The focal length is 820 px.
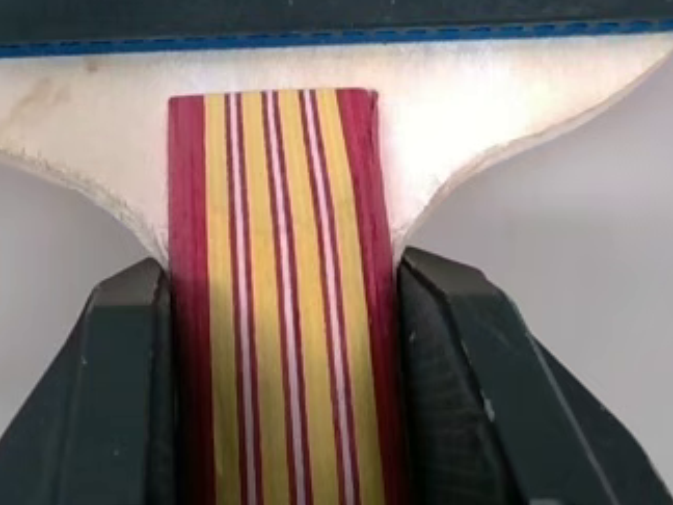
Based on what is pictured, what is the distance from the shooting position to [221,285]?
0.277 ft

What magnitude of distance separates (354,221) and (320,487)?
2.8 centimetres

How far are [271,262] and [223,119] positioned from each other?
0.020 meters

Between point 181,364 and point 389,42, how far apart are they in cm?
4.9

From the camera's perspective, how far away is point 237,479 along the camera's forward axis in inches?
3.04

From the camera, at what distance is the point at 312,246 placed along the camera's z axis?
0.286 feet

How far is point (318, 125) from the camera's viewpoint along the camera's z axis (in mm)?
95

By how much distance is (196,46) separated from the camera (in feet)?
0.326

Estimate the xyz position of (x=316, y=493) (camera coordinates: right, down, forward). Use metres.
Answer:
(-0.002, 0.022, 0.078)

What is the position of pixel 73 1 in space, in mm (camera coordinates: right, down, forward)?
(-33, -31, 97)

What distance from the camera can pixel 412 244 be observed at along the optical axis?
0.134 meters

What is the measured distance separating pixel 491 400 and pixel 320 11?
0.180ft

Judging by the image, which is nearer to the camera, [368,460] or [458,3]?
[368,460]

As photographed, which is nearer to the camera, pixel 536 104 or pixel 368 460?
pixel 368 460

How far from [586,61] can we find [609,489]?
5.9 centimetres

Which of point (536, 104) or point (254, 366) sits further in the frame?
point (536, 104)

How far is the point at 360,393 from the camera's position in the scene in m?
0.082

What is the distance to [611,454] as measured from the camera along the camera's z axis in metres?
0.068

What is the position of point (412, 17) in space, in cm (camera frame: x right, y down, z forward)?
(0.9, -2.9, 10.3)

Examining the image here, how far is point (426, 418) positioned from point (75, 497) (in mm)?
34

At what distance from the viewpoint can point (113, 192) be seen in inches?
3.71
